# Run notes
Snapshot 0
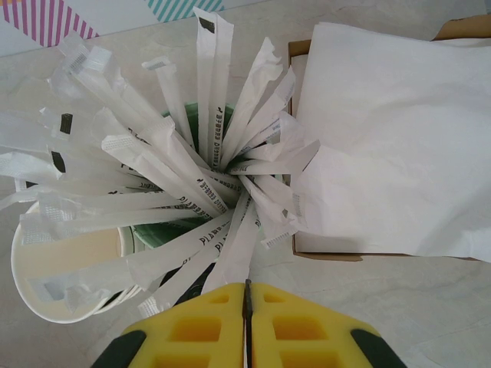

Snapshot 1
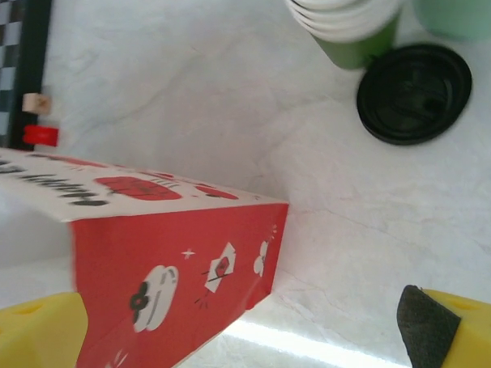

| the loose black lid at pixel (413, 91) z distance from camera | 29.4 cm |
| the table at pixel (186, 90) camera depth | 43.1 cm |
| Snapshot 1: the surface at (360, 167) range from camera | 33.0 cm |
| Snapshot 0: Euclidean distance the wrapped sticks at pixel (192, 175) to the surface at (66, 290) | 7.1 cm |
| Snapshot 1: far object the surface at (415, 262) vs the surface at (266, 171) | the surface at (266, 171) |
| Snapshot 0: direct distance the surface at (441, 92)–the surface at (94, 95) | 28.8 cm |
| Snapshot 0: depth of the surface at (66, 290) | 11.3 cm |
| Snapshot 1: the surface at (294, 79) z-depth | 36.6 cm |
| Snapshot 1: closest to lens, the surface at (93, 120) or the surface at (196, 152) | the surface at (196, 152) |
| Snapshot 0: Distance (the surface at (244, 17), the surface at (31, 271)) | 34.6 cm |
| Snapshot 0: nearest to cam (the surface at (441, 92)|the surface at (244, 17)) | the surface at (441, 92) |
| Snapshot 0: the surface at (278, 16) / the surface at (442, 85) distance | 20.0 cm |
